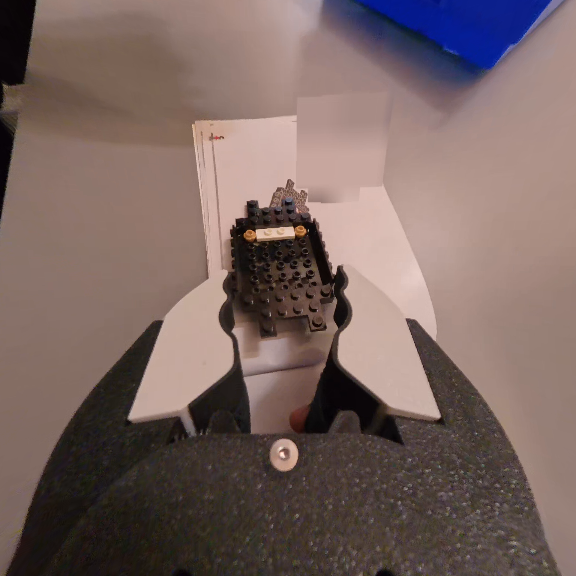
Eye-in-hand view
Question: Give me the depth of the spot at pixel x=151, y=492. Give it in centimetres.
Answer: around 4.5 cm

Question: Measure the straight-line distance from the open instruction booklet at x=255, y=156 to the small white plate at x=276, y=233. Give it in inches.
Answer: around 2.8 in

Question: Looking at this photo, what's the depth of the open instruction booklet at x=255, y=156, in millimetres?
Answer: around 179 mm

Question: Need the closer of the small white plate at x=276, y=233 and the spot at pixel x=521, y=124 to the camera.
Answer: the small white plate at x=276, y=233

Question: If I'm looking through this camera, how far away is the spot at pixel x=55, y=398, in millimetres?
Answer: around 126 mm

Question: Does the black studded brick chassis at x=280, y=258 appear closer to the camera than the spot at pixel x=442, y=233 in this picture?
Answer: yes

